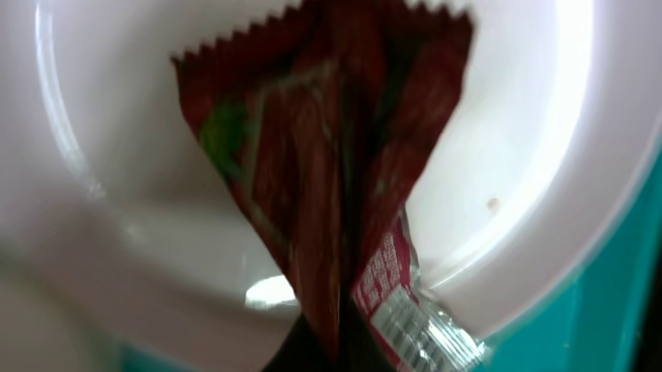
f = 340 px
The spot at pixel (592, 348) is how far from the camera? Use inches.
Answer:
5.7
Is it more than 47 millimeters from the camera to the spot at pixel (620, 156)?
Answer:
yes
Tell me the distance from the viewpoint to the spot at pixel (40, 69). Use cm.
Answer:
7.9
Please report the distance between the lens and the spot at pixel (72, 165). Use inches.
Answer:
3.5
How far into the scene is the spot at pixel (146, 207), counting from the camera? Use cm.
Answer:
9.7
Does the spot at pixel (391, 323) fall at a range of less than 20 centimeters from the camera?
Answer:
yes
